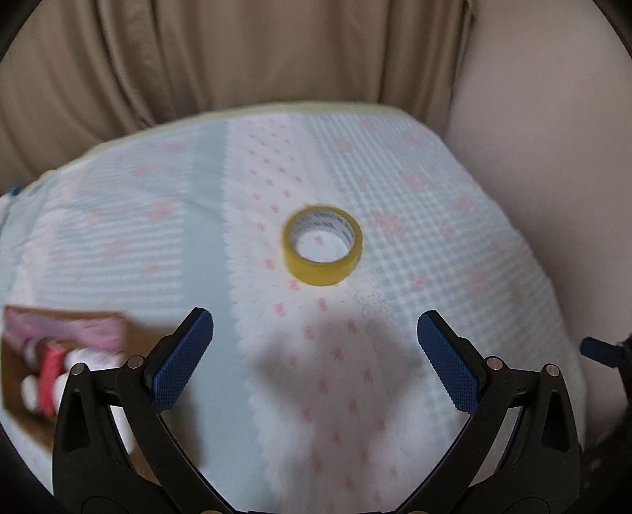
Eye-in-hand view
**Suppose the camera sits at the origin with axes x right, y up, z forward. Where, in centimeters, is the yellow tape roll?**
[1.6, 3.9, 33.1]

